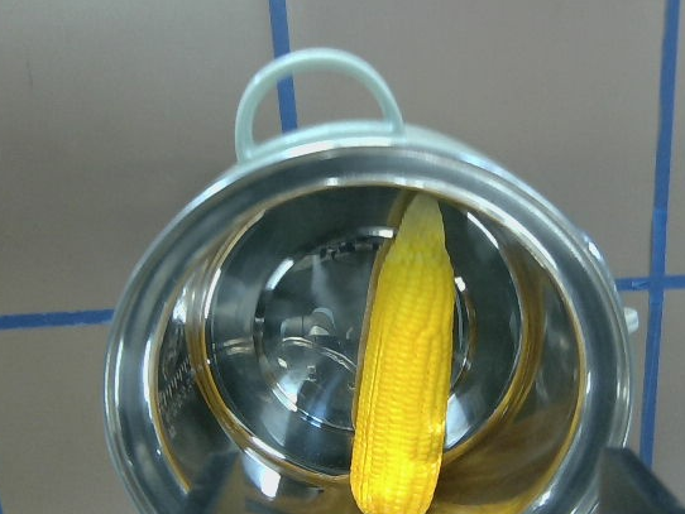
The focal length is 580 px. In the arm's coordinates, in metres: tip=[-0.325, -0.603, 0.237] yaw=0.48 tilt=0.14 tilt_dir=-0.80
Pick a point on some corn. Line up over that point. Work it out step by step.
Corn: pixel (405, 368)
Going straight down, the gripper lands at: (381, 295)
Error right in the image: about 0.011 m
Error up in the image: about -0.035 m
Image right, in the arm's axes = (cos(yaw), sin(yaw)) = (cos(0.48), sin(0.48)) = (0.887, 0.462)
Image up, in the arm's axes = (-sin(yaw), cos(yaw)) = (-0.462, 0.887)
Move = error right * image right + error up * image up = 0.011 * (0.887, 0.462) + (-0.035) * (-0.462, 0.887) = (0.026, -0.026) m
Target = tip + move = (-0.325, -0.603) + (0.026, -0.026) = (-0.299, -0.629) m
Distance to move = sqrt(0.026^2 + (-0.026)^2) = 0.037 m
Lined up before moving (within 0.02 m)? 0.037 >= 0.02, so no
